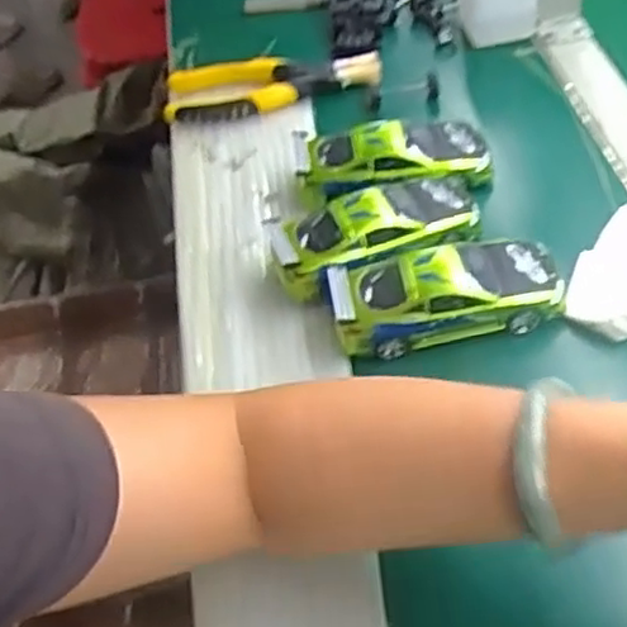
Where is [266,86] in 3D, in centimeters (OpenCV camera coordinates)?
(-3.7, -17.7, 64.3)

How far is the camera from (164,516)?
35.8 cm

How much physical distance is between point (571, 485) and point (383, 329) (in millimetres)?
173

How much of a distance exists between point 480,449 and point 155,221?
66.7cm

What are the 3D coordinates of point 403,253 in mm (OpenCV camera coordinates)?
(53, -35, 486)

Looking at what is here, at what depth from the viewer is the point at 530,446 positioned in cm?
31.5

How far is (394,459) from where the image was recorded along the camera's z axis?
344 mm

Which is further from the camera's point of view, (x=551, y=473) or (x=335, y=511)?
(x=335, y=511)

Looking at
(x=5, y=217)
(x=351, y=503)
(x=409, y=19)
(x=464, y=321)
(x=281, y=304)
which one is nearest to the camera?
(x=351, y=503)

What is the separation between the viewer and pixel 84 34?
139.4 cm

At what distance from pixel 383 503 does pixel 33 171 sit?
0.652 metres

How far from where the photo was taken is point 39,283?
0.894 m

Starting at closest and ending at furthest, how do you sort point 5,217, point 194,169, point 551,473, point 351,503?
point 551,473, point 351,503, point 194,169, point 5,217

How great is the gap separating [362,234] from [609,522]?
0.786ft

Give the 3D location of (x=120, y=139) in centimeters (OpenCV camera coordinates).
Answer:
(-22.0, -19.9, 96.1)

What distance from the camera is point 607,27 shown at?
87.7 cm

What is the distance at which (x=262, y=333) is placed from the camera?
511 mm

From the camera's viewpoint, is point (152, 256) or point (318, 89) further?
point (152, 256)

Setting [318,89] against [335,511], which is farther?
[318,89]

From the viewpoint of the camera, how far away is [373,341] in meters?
0.465

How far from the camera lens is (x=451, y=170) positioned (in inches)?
21.25

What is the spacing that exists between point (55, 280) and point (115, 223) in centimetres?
9.7

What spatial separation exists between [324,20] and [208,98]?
0.132 m
